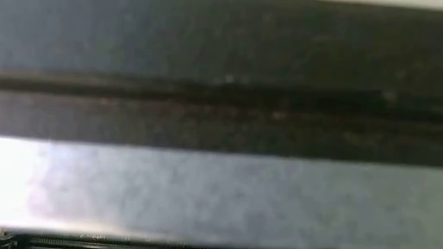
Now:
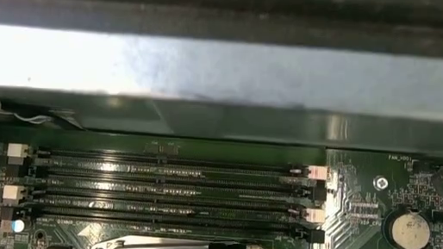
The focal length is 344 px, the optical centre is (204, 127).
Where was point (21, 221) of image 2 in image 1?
out of view
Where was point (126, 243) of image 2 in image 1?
out of view
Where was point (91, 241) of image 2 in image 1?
out of view
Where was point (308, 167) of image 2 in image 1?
hidden
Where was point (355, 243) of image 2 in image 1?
out of view
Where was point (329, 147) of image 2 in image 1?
hidden
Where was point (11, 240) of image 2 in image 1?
out of view
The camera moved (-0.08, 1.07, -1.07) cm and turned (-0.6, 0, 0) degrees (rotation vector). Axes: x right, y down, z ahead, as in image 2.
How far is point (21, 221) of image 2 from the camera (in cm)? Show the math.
Same point in image 1: out of view, so can't triangulate
Depth by eye ~ 17.0 cm
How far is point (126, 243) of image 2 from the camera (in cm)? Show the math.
Same point in image 1: out of view, so can't triangulate
Depth by eye ~ 17.6 cm
